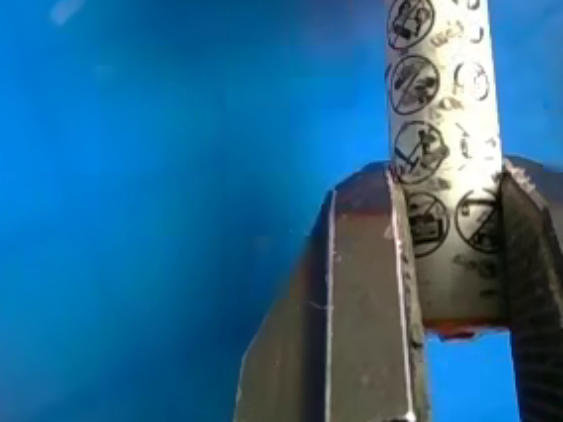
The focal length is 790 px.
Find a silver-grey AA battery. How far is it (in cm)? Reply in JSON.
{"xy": [443, 100], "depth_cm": 9.8}
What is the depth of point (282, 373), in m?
0.064
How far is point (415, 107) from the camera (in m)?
0.099
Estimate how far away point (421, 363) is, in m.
0.066
